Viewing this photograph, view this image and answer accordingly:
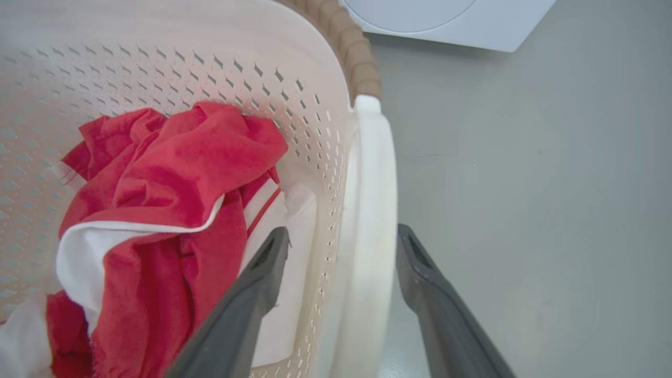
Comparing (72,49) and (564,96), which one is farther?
(564,96)

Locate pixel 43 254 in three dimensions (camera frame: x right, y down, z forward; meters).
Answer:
(-0.223, 0.036, 0.188)

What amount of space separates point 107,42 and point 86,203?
0.104m

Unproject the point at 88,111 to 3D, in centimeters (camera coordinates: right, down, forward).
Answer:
(-19.5, -7.6, 19.8)

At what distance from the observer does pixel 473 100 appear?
24.9 cm

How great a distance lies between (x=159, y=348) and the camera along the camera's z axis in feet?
0.467

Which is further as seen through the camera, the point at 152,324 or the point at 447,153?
the point at 447,153

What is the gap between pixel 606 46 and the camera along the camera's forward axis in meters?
0.247

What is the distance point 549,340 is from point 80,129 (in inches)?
15.89

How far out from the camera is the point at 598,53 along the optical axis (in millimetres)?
246

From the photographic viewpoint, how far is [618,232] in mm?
211

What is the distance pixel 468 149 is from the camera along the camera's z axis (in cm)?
24.0

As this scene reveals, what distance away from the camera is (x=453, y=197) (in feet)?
0.760

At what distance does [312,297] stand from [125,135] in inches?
7.28

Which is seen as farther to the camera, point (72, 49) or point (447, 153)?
point (447, 153)

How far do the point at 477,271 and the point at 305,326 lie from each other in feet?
0.482

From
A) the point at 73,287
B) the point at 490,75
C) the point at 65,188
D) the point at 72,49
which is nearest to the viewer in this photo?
the point at 73,287

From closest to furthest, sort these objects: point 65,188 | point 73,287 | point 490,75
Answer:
point 73,287
point 65,188
point 490,75

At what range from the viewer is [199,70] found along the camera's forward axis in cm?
16.5

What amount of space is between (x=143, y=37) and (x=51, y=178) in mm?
141

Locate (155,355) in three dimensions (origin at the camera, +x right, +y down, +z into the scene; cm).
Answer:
(-10.1, 8.3, 14.2)

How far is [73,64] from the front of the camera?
6.65 inches

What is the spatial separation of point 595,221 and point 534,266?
6.7cm
